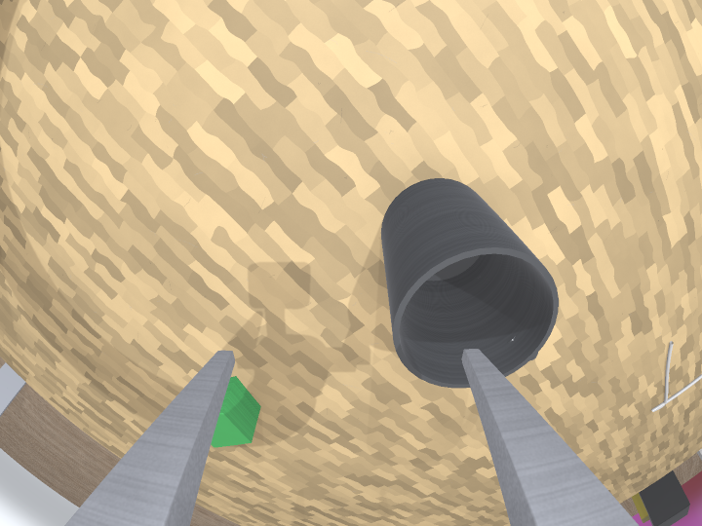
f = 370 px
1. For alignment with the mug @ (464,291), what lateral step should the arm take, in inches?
right 3.3 inches
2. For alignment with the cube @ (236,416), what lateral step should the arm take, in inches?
left 4.2 inches
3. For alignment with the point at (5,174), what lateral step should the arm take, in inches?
left 13.6 inches
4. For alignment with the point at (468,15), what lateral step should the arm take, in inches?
right 3.1 inches
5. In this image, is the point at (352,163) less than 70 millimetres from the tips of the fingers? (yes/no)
no
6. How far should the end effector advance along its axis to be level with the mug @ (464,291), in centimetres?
approx. 13.4 centimetres
